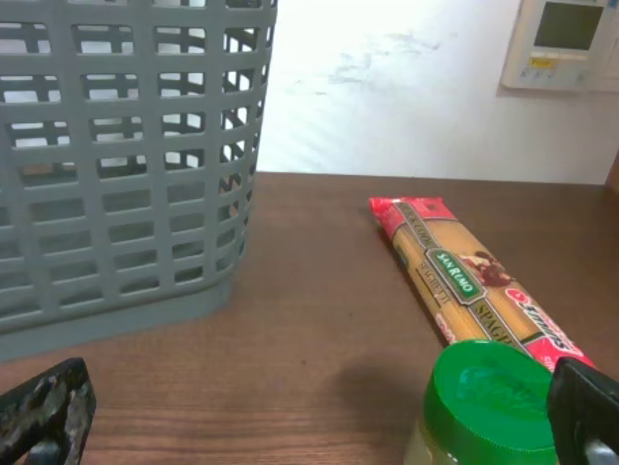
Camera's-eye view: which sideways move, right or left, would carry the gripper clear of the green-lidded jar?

left

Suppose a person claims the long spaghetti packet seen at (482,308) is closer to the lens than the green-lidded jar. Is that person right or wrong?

wrong

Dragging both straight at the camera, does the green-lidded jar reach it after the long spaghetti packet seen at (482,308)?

no

